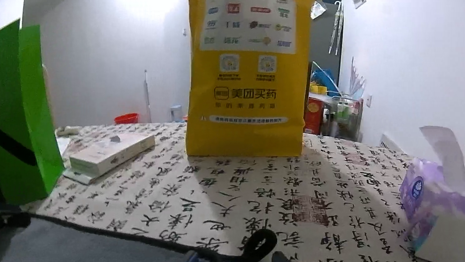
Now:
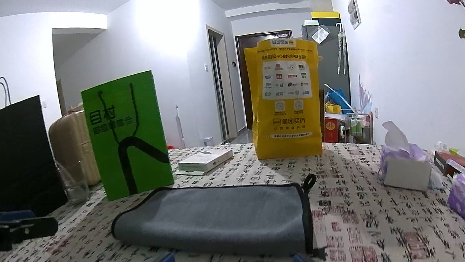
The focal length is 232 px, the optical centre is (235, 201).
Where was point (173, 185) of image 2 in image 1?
[42, 201]
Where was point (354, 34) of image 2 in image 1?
[354, 14]
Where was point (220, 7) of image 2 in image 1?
out of view
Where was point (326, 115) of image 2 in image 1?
[310, 95]
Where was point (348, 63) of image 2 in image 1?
[341, 44]
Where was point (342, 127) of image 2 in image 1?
[326, 110]
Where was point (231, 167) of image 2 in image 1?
[138, 169]
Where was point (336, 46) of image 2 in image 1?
[331, 25]
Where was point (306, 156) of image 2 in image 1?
[271, 157]
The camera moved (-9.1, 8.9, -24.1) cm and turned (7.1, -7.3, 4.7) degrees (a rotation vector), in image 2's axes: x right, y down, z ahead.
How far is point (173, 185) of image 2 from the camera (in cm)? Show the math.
Match in image 1: (42, 201)
Lens distortion: too large to triangulate
Estimated depth ≈ 51.5 cm
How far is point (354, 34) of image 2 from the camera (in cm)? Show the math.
Match in image 1: (354, 14)
Lens distortion: too large to triangulate
Estimated depth ≈ 167.9 cm
